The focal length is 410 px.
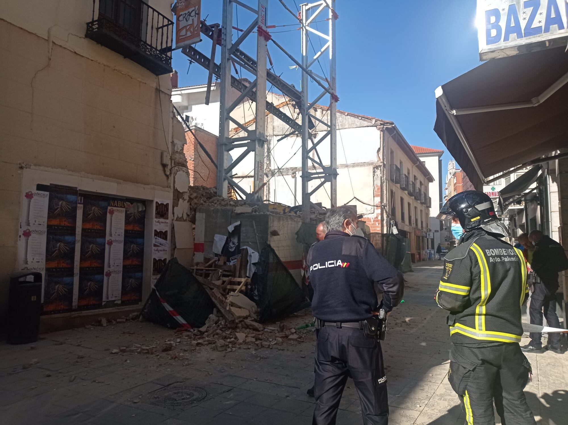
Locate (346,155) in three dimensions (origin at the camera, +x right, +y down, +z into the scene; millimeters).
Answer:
(3645, -3298, 23734)

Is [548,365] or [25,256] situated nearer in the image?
[548,365]

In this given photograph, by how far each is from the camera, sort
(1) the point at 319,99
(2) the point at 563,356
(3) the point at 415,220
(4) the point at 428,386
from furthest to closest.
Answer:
(3) the point at 415,220 > (1) the point at 319,99 > (2) the point at 563,356 > (4) the point at 428,386

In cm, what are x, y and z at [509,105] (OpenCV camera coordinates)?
(218, -104, 395)

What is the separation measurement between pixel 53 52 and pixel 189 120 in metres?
18.6

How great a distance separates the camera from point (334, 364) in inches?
110

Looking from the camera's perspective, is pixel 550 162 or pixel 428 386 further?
pixel 550 162

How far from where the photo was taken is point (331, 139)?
16.9 m

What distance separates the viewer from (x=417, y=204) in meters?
36.1

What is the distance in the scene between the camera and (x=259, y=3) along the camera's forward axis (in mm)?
11141

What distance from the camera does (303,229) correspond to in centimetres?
1107

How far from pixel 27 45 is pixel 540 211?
9915 mm

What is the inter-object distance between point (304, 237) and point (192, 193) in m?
3.17

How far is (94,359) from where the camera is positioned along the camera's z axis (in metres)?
5.48

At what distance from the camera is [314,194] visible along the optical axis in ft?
80.6

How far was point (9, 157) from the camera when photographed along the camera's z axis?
21.0 ft

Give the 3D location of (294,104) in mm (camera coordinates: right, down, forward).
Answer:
(529, -5655, 21391)

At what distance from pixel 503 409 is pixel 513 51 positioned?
7.84 ft

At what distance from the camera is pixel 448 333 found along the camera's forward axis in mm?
7172

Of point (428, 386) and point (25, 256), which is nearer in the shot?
point (428, 386)

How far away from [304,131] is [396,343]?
10242 millimetres

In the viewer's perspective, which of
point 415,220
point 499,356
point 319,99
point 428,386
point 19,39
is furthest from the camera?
point 415,220

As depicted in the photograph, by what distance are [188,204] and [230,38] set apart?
190 inches
